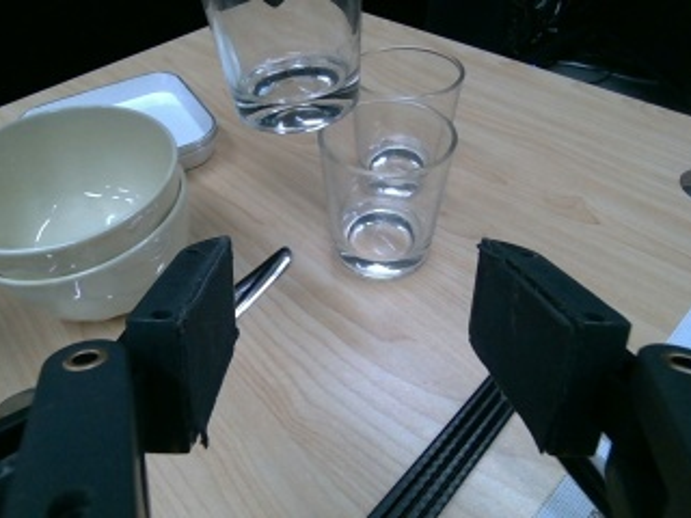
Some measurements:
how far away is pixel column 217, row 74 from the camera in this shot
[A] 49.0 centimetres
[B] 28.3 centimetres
A
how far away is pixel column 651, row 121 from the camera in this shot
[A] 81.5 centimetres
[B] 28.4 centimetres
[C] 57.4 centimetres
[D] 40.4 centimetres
D
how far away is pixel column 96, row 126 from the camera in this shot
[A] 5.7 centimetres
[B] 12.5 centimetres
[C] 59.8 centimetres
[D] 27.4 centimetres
D
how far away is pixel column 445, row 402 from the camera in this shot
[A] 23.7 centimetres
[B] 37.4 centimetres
A
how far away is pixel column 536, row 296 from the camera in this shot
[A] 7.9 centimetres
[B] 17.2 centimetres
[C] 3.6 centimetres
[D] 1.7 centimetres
A
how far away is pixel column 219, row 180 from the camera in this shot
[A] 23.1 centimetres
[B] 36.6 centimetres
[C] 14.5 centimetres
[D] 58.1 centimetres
B
